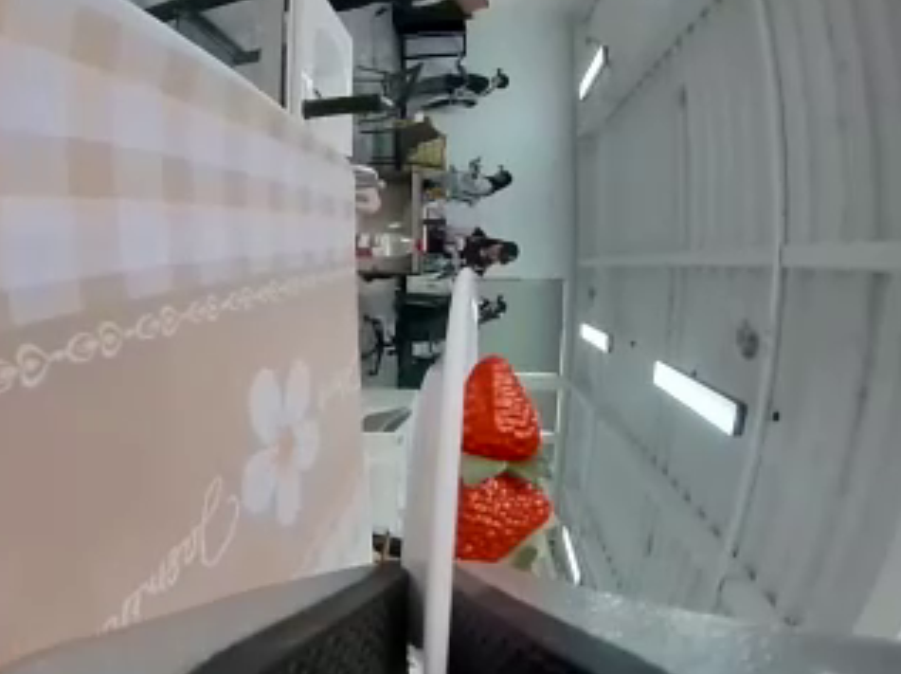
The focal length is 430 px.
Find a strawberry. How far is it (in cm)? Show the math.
Pixel: (490, 447)
Edge pixels: (501, 356), (501, 462)
Size in pixels = 462 - 356 = 106 px
True size: about 3.5 cm
Depth = focal length * true size / size in pixels = 430 * 3.5 / 106 = 14.2 cm
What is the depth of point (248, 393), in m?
0.357
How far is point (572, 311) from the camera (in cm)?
553.0
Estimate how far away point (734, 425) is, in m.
2.007
